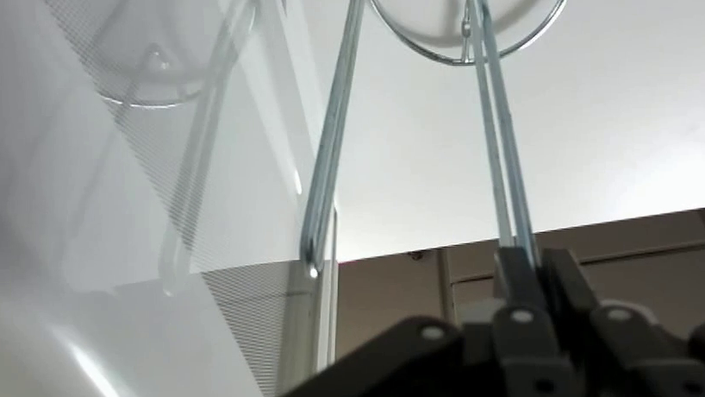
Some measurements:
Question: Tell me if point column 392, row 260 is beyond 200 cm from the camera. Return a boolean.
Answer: False

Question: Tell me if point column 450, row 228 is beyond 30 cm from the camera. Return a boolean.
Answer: True

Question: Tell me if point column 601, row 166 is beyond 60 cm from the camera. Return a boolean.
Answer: False

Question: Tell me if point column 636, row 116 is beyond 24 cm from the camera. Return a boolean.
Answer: True

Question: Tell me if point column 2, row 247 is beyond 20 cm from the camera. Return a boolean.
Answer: False

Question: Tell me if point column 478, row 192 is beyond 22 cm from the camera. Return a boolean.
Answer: True

